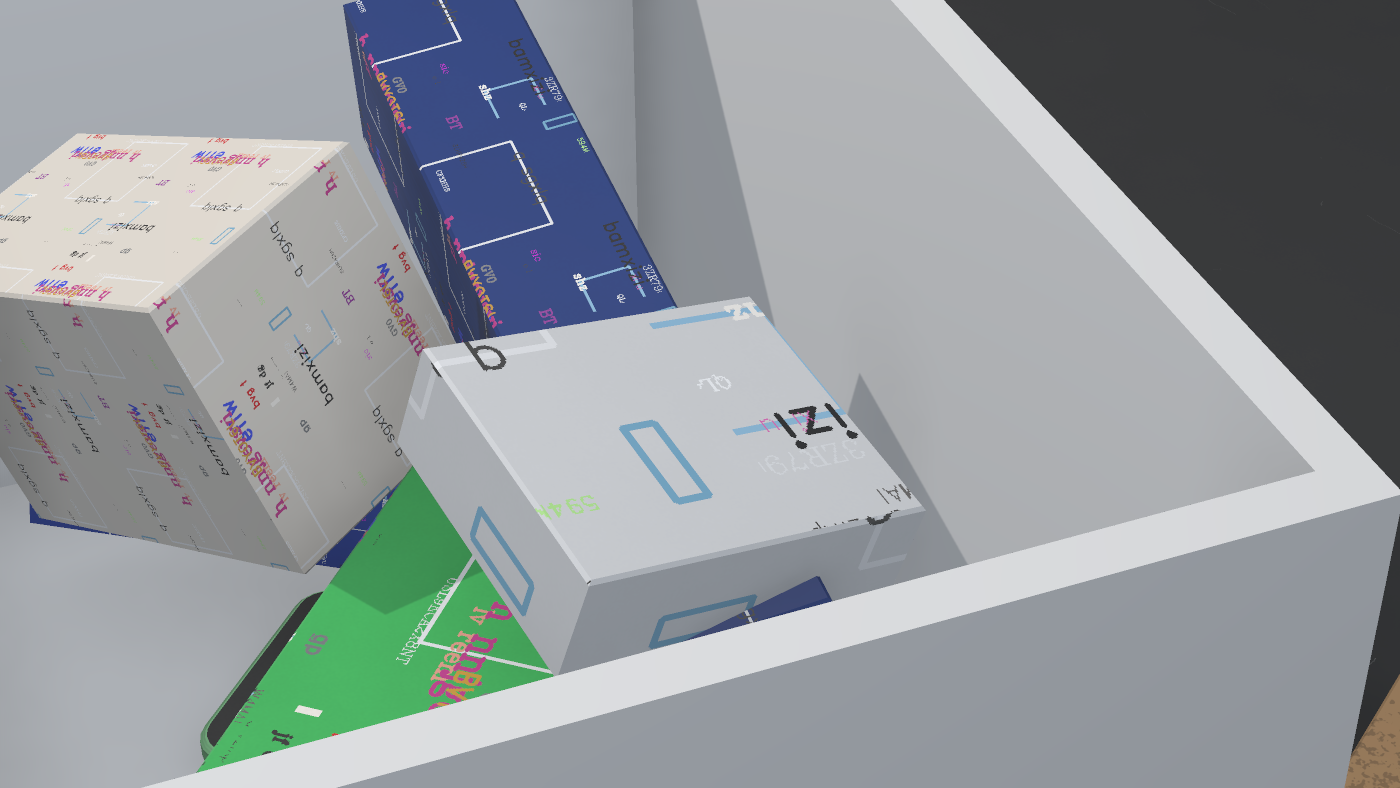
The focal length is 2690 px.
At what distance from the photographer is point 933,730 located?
1.523ft

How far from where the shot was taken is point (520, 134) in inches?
24.95

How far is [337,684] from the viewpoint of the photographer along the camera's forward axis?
551 mm

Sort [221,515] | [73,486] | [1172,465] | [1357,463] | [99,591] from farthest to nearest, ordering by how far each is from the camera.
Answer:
[99,591] > [73,486] > [221,515] > [1172,465] > [1357,463]

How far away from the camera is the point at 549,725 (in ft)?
1.409

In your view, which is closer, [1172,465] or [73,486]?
[1172,465]

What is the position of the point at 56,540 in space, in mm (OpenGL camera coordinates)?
(-191, -43, -797)

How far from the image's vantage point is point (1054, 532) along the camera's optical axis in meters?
0.595

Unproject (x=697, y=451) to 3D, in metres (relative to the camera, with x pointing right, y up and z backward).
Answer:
(-0.001, -0.012, -0.548)

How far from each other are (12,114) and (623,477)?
28.9 cm

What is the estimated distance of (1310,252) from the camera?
91.8 centimetres

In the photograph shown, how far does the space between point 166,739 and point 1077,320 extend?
30.3 centimetres

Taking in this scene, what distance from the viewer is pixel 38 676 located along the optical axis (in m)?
0.752

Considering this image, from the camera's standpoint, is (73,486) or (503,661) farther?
(73,486)

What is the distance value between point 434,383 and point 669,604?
0.068 metres

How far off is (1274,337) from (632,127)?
224 mm

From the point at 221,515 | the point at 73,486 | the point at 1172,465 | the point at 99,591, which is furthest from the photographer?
the point at 99,591

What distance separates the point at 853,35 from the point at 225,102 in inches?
8.46

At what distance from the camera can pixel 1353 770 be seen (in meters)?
0.678

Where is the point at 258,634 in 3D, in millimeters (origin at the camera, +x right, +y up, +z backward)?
(-125, -68, -765)

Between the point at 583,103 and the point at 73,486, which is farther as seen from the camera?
the point at 583,103

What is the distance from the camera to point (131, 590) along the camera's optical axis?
780 millimetres

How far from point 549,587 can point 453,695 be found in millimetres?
42
